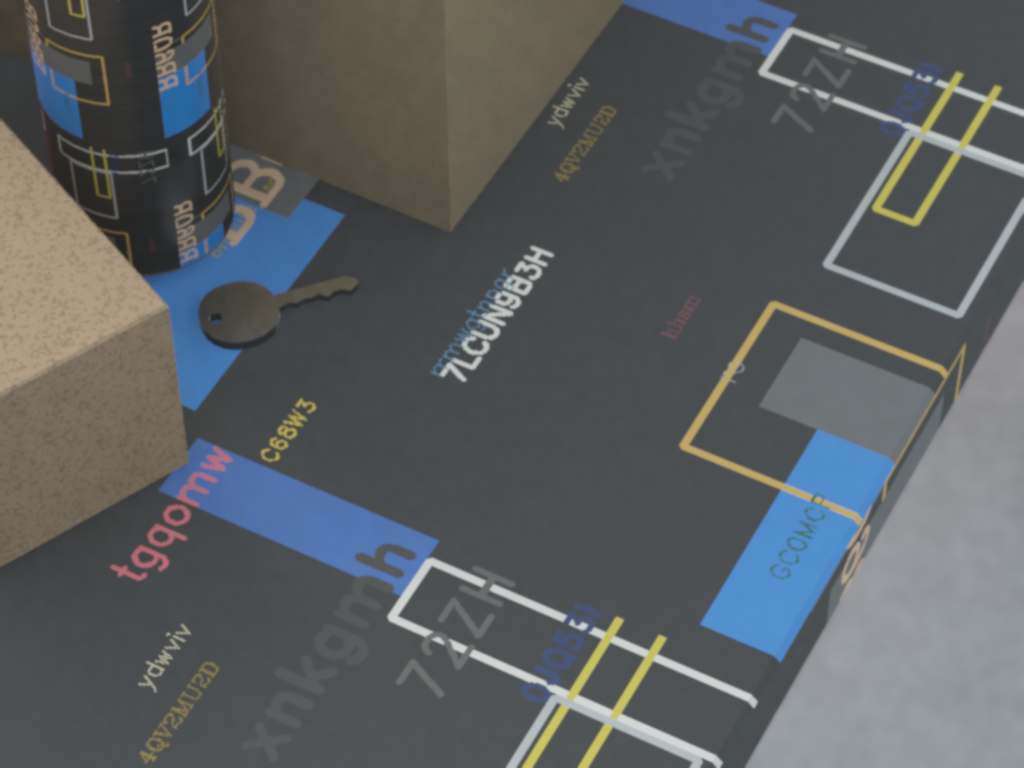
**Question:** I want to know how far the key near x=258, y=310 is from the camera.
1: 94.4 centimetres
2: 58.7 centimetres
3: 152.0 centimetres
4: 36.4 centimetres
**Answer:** 1

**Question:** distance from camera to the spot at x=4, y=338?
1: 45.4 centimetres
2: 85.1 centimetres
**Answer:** 2

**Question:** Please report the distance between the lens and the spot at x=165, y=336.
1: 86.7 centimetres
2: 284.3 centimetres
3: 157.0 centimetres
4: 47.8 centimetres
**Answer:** 1

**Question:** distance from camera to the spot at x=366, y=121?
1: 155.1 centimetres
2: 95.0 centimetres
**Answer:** 2

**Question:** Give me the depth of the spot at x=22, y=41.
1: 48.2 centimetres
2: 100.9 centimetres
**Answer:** 2

